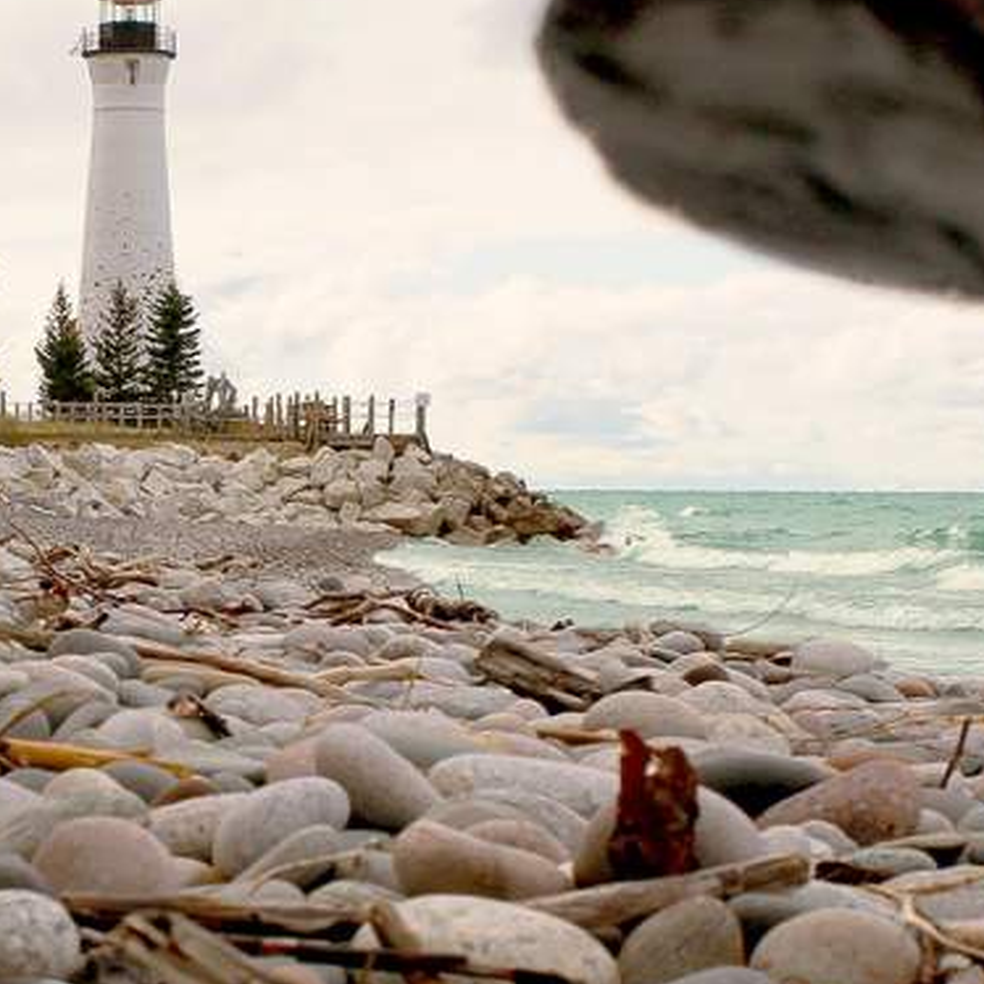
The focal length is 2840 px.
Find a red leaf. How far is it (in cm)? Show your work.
Position in the image: (653, 811)
Endpoints: (653, 874), (659, 745)
Size in the image = √((659 − 653)² + (874 − 745)²) = 129 px
Real size ≈ 11.2 cm
Distance from the camera = focal length × real size ÷ size in the image = 2840 × 11.2 ÷ 129 = 246.6 cm
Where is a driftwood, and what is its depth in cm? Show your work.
Position in the image: (669, 890)
Endpoints: (524, 906), (809, 866)
Size in the image = √((809 − 524)² + (906 − 866)²) = 288 px
Real size ≈ 24.2 cm
Distance from the camera = focal length × real size ÷ size in the image = 2840 × 24.2 ÷ 288 = 238.6 cm
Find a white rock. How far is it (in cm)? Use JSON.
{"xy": [1, 940], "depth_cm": 192.0}
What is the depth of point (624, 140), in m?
1.873
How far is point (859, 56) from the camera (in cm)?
184.1
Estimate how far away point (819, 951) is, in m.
2.393
